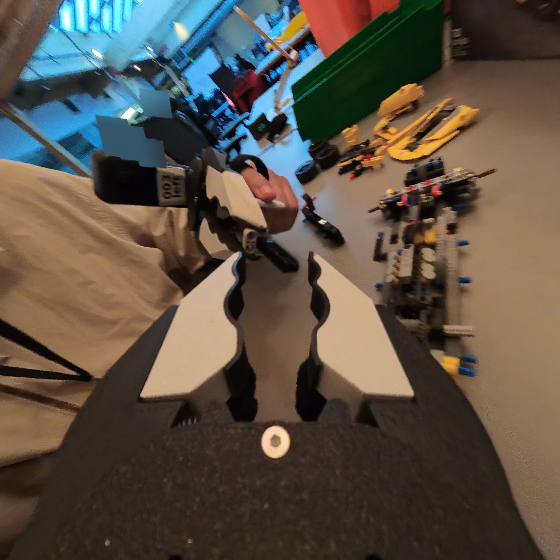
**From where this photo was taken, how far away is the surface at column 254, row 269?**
Roughly 14.9 in.

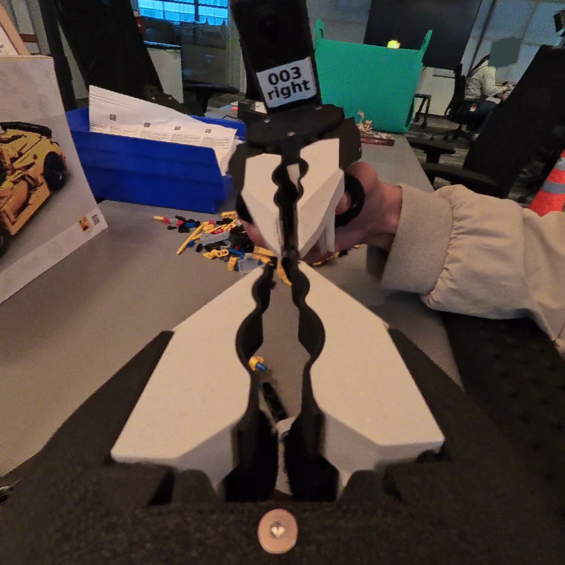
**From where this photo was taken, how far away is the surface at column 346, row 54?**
Roughly 48.1 in.

